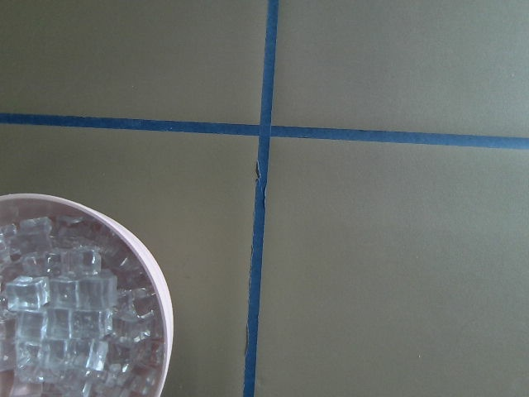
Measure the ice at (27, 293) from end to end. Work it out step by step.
True size ≈ 3.3 cm
Edges: (7, 293), (48, 293)
Size in pixels = 48 − 7 = 41 px
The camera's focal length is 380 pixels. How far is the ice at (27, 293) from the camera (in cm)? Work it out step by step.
Distance from the camera = focal length × true size ÷ size in pixels = 380 × 3.3 ÷ 41 = 30.6 cm
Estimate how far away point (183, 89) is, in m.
0.359
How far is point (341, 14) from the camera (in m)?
0.352
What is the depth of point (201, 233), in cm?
35.7
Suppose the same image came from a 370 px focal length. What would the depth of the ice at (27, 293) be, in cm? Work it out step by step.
Distance from the camera = focal length × true size ÷ size in pixels = 370 × 3.3 ÷ 41 = 29.8 cm
